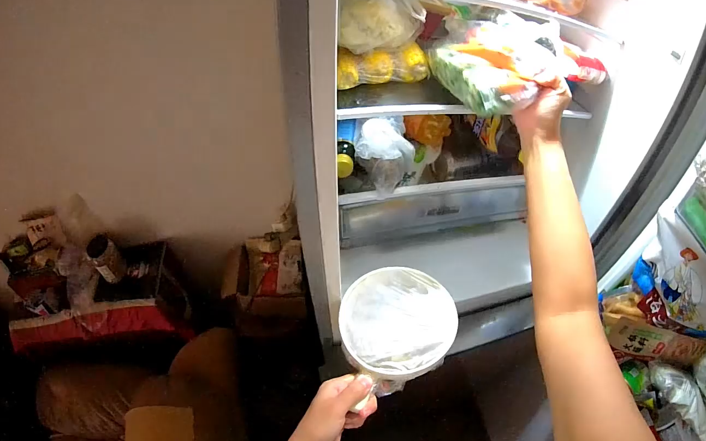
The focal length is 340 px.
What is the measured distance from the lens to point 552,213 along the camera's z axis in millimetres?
334

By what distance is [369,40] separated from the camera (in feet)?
1.22

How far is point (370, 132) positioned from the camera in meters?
0.40

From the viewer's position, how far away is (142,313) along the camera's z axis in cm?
91.2

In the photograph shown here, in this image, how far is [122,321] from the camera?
886mm

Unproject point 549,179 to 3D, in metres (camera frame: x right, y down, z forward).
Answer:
(0.227, -0.051, 0.342)

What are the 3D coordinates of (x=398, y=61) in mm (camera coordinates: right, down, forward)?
(57, -211, 409)

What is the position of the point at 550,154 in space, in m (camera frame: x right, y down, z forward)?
(0.233, -0.083, 0.346)

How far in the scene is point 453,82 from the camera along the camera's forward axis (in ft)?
1.15

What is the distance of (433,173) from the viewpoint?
64.1cm

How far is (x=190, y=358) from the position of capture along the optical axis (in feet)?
2.48

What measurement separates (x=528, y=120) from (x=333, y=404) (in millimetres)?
406

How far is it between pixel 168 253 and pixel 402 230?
82.8 cm

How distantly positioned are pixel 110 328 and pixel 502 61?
4.078 feet

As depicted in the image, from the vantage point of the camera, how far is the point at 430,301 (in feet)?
1.40

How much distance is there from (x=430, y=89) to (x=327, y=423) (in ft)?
1.45
